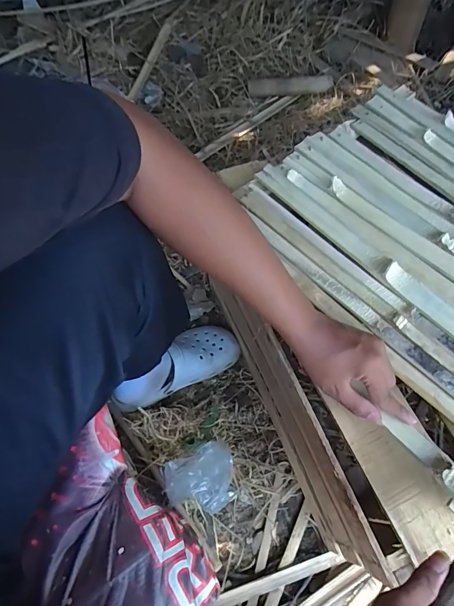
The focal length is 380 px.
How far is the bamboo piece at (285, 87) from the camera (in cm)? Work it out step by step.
Edges: (248, 88), (333, 84)
Physical size: about 23.6 cm
Apparent size = sqrt((333 - 248)^2 + (88 - 84)^2) = 85 px
Distance = focal length * physical size / apparent size = 380 * 23.6 / 85 = 105.5 cm
